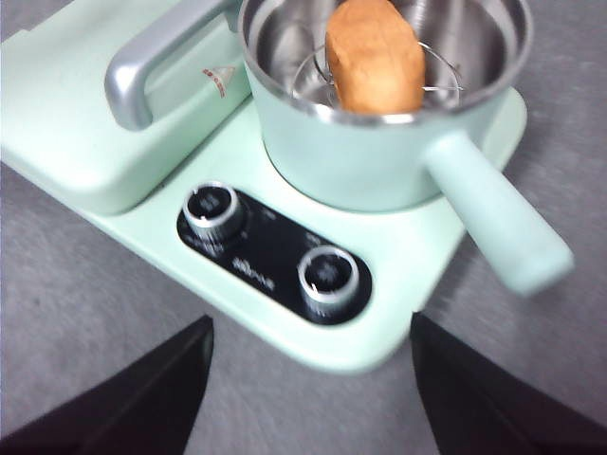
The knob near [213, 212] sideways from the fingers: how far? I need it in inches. Left by 2.3 in.
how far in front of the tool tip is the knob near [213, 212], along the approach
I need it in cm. 13.8 cm.
